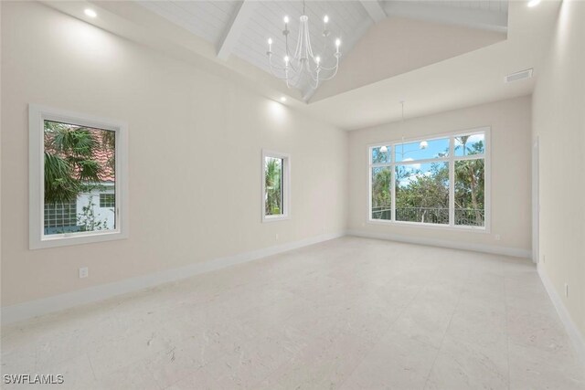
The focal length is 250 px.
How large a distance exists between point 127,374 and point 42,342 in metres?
1.08

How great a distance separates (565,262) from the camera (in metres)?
2.49

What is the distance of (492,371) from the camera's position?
5.90 ft

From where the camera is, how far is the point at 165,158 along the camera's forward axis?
3660mm

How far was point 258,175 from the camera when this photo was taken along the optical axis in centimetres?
501

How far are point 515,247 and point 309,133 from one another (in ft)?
16.4

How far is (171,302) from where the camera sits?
296cm

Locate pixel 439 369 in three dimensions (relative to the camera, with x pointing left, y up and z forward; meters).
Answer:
(-1.05, -1.25, 1.81)

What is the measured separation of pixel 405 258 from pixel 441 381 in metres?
3.45

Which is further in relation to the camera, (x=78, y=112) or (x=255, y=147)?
(x=255, y=147)

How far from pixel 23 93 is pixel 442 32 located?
17.4 feet

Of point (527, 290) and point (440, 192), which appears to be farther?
point (440, 192)

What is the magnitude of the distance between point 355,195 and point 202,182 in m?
4.85

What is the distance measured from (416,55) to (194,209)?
4.27 metres

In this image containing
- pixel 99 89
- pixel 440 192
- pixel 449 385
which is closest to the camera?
pixel 449 385

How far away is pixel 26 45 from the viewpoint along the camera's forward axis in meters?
2.61

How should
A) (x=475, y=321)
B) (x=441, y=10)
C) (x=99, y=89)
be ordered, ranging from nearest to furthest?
1. (x=475, y=321)
2. (x=99, y=89)
3. (x=441, y=10)

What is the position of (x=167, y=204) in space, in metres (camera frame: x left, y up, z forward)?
(1.82, -0.13, 3.68)

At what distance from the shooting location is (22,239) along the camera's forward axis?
257 cm

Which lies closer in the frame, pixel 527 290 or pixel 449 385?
pixel 449 385

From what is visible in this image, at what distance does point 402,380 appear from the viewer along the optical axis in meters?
1.70

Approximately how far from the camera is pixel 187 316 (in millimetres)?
2621

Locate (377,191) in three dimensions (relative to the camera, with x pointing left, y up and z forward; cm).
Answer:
(-246, 11, 734)
